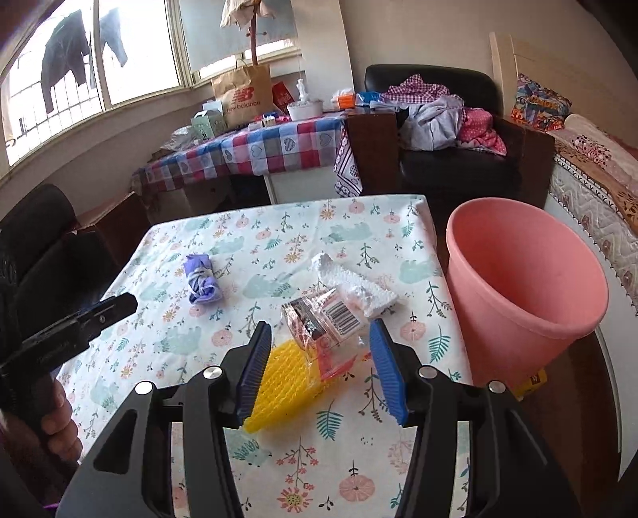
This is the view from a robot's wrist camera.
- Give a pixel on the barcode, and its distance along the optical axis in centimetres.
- (x=343, y=318), 16.4 cm
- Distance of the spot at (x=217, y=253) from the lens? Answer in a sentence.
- The z-distance from the camera to the spot at (x=217, y=253) is 33.6 cm.
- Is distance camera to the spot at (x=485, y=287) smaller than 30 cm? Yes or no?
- yes
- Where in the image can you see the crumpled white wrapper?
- (x=359, y=285)
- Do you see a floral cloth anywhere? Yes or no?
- yes
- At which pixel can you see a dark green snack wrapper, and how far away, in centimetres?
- I don't see the dark green snack wrapper anywhere in the frame.
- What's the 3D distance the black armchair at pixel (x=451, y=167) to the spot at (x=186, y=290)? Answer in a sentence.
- Measured point to point, the black armchair at pixel (x=451, y=167) and the spot at (x=186, y=290) are 94.5 cm apart.
